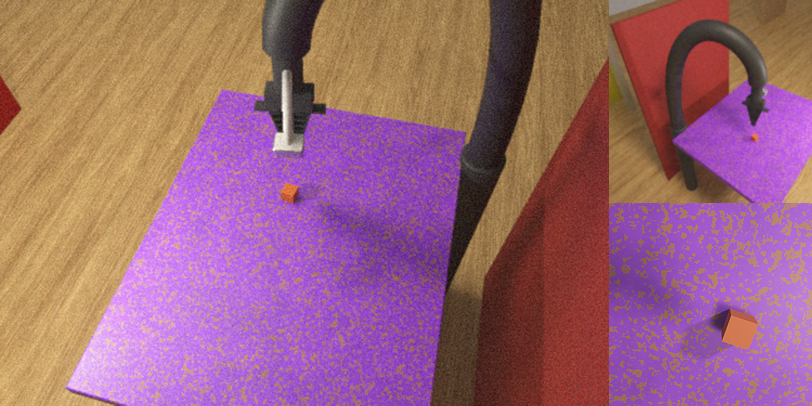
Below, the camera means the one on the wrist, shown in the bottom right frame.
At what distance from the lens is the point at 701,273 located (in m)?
0.23

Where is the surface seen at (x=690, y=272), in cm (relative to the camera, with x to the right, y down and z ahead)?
(-2.0, -3.2, 22.5)

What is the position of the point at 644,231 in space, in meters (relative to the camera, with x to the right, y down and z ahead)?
(-0.062, -0.070, 0.218)

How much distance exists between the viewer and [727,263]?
0.727 feet

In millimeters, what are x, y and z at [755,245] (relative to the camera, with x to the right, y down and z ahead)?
(43, -57, 217)

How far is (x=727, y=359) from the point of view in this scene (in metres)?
0.24

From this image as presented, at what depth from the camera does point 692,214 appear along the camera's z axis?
213 mm

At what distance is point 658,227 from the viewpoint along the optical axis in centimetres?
21.6

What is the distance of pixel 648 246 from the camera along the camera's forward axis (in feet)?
0.72

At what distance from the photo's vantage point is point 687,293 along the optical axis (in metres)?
0.23

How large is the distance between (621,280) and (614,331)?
0.181 ft

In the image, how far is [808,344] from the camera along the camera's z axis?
237mm

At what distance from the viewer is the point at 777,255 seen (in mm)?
218
